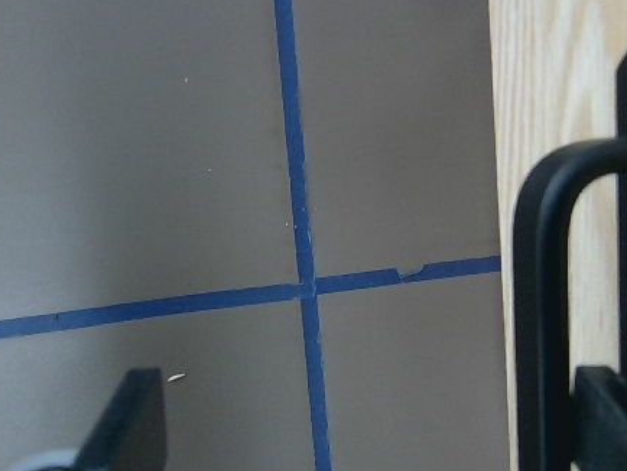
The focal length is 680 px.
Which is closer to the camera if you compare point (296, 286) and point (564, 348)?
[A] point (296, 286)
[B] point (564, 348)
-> B
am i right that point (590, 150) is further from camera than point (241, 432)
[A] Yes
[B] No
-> B
